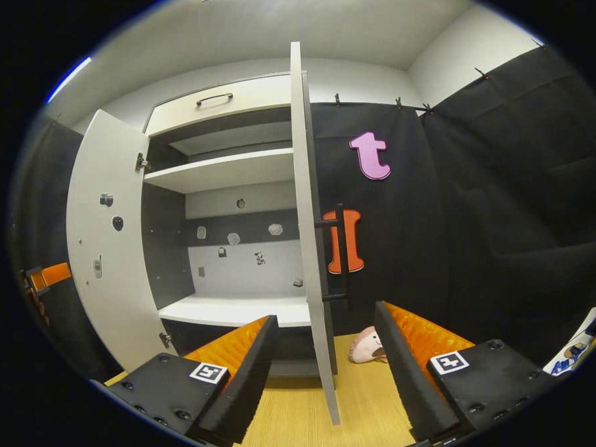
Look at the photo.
Let me know the depth of pixel (342, 112). In cm, please. 96.0cm
Going by depth from the camera, is pixel (481, 302) the nearer one relative to pixel (398, 124)? yes
Estimate the real-world distance between pixel (481, 302) and pixel (323, 198). In cm, please. 88.1cm
